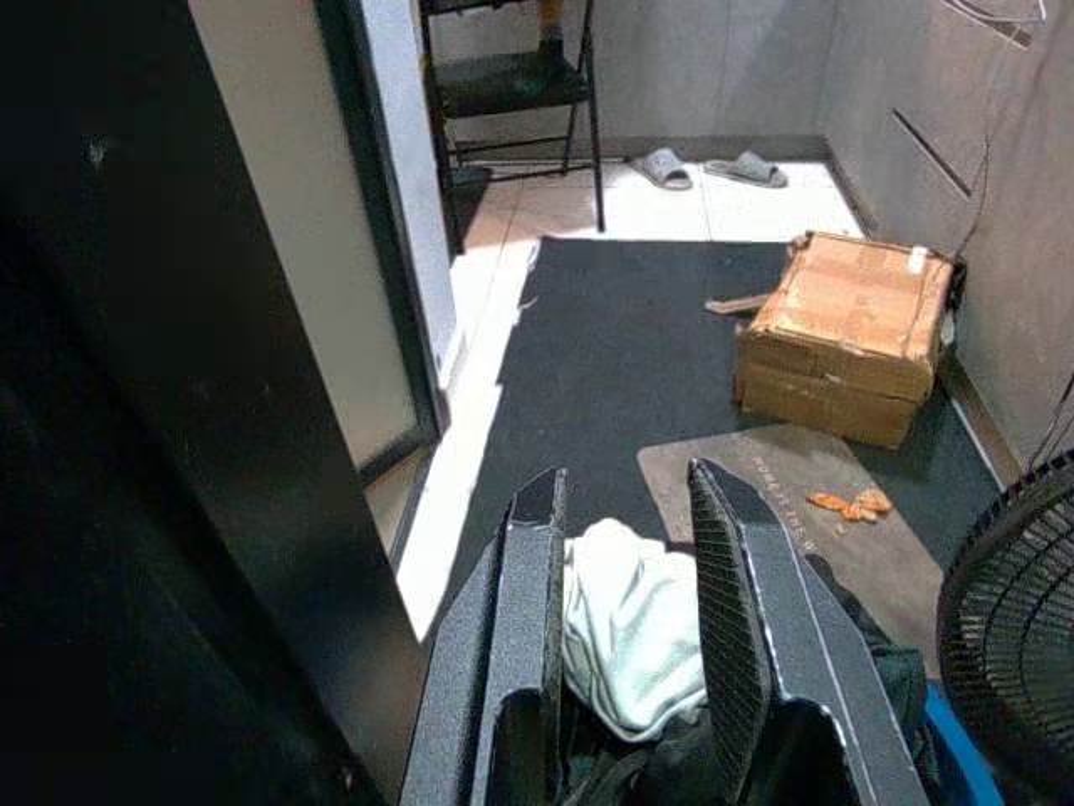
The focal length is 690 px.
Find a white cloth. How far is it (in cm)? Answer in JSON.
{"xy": [630, 623], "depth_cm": 36.7}
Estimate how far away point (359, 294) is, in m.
0.987
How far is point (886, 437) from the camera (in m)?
1.144
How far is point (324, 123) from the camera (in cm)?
85.6
